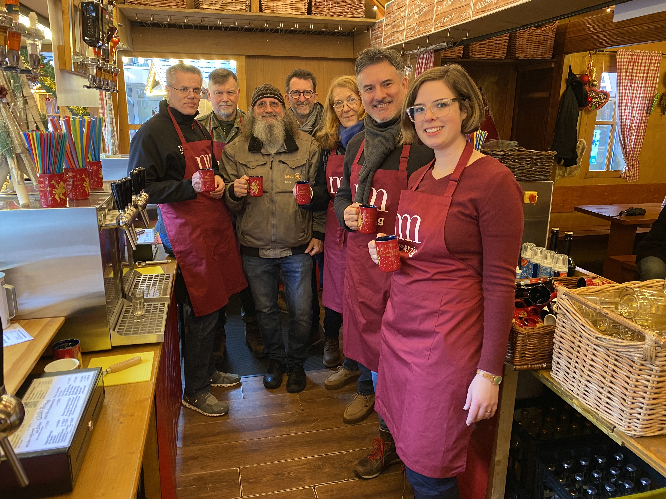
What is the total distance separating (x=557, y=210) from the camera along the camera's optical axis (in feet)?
19.9

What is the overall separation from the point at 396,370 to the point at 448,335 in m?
0.29

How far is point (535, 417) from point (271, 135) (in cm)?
196

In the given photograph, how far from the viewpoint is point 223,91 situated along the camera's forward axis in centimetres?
346

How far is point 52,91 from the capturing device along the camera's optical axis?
3.89m

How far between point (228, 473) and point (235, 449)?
0.18 meters

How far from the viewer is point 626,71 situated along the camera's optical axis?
613cm

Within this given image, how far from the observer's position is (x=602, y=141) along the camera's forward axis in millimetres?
6738

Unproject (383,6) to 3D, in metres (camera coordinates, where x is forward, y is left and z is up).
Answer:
(4.88, -0.52, 2.53)

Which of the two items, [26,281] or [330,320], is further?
[330,320]

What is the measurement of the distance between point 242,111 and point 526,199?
2.30 m

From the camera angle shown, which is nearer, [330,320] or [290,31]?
[330,320]

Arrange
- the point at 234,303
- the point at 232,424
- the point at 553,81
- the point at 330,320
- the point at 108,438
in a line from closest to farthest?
the point at 108,438 < the point at 232,424 < the point at 330,320 < the point at 234,303 < the point at 553,81

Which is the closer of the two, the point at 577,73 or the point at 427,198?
the point at 427,198

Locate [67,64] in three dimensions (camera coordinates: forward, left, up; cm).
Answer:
(211, 119, 83)

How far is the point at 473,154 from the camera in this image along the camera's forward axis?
1.48 m

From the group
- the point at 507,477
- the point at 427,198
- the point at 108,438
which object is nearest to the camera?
the point at 108,438

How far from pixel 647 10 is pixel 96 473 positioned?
2887 mm

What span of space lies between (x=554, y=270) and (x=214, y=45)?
14.6 feet

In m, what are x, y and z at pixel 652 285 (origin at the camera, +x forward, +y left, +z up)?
(1.46, -0.99, -0.11)

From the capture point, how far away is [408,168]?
1938 millimetres

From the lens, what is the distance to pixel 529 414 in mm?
2039

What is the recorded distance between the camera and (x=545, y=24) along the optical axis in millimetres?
3012
